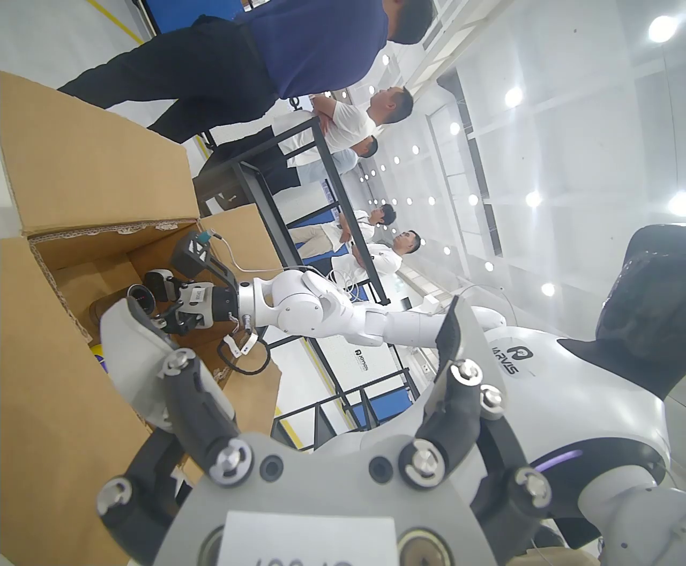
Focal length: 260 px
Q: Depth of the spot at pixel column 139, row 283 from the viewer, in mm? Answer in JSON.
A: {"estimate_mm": 458}
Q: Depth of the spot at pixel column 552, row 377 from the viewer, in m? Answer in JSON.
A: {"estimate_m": 0.343}
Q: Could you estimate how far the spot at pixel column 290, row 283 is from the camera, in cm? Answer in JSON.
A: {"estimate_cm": 41.7}
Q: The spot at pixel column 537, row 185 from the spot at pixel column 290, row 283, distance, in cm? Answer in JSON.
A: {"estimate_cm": 570.4}
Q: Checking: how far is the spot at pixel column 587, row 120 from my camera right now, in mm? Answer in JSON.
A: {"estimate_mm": 3398}
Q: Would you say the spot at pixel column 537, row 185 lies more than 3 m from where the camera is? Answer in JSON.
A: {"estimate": true}
